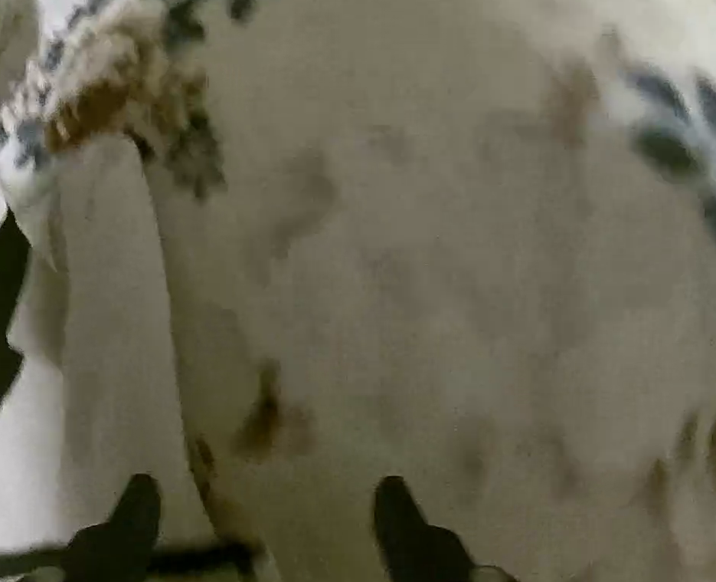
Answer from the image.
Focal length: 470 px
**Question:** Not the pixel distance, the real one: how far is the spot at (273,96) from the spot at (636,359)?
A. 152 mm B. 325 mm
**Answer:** A

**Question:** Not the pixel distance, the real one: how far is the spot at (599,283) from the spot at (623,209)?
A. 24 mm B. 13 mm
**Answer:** A

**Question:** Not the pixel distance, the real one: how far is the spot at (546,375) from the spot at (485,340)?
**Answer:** 20 mm

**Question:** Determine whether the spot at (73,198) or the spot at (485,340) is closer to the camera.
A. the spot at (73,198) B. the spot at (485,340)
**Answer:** B

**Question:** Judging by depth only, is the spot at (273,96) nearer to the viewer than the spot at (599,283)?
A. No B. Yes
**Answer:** A

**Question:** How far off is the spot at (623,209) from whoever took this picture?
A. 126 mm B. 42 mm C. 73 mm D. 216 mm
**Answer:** A

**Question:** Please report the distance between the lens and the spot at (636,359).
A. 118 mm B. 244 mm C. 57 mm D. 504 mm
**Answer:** A

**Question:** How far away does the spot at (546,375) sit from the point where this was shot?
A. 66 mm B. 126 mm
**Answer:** B

